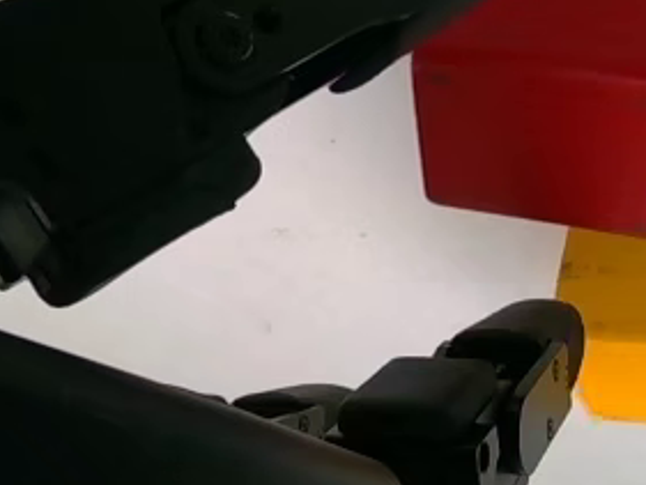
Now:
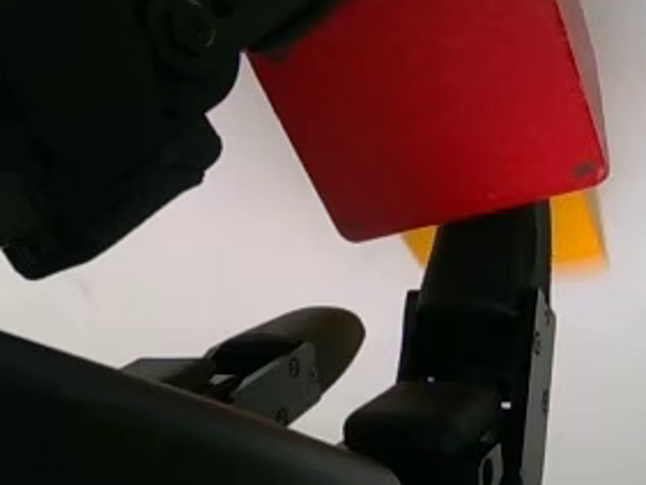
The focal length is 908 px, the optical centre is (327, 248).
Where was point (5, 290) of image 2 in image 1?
[195, 306]
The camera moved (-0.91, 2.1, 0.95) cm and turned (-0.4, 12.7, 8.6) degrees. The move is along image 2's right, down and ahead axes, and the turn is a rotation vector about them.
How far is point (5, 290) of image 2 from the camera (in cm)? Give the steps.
Match in image 1: (195, 306)
Lens distortion: small
Corrected for the turn = (195, 306) rotated by (0.4, -12.7, -8.6) degrees = (-9, 339)
Parallax in y = 339 - 290 = 49 px
Pixels from centre = 339 - 248 = 91 px
Depth = (focal length × move down - pixels from centre × move ahead) / parallax = (908 × 2.1 - 91 × 0.95) / 49 = (1906.8 - 86.45) / 49 = 1820.35 / 49 = 37.1 cm
